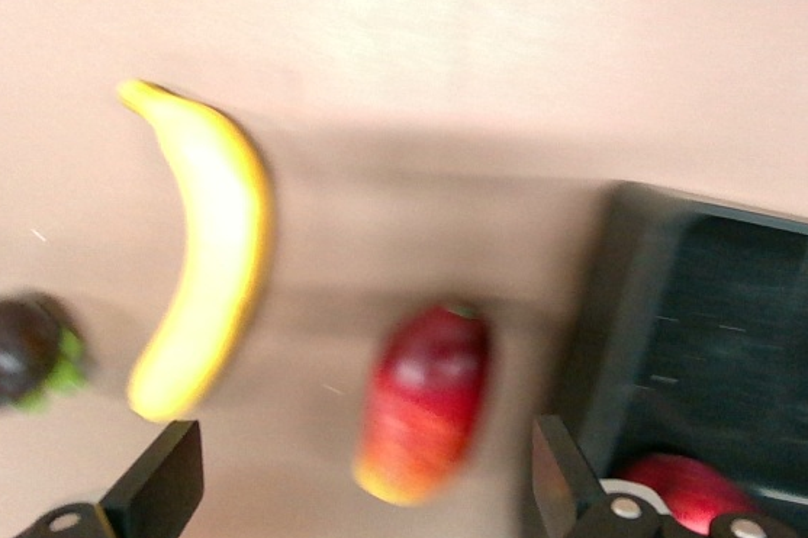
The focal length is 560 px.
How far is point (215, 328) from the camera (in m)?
0.29
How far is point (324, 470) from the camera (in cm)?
35.1
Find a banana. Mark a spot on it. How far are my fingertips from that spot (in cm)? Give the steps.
Where the fingertips would meet: at (371, 430), depth ≈ 16.4 cm
Banana: at (216, 164), depth ≈ 28.0 cm
Ahead = object depth − fingertip depth = 28.0 − 16.4 = 11.6 cm
Right of the fingertips ≈ -8.4 cm
Down from the fingertips ≈ -8.9 cm
Total distance = √(ahead² + right² + down²) = √(11.6² + (-8.4)² + (-8.9)²) = 16.9 cm
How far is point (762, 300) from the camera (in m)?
0.31
